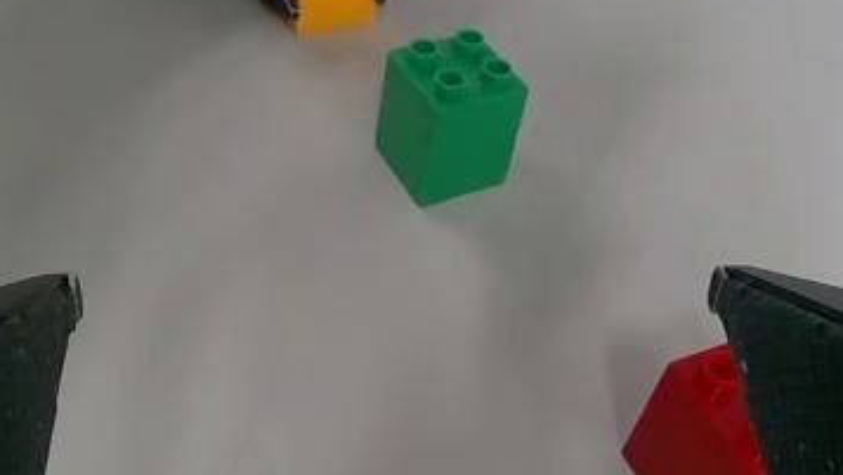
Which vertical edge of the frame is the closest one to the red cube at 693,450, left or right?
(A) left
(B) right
(B)
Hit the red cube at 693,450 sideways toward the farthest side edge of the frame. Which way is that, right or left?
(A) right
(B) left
(B)
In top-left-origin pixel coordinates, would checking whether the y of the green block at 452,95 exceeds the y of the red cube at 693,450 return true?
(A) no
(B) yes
(A)
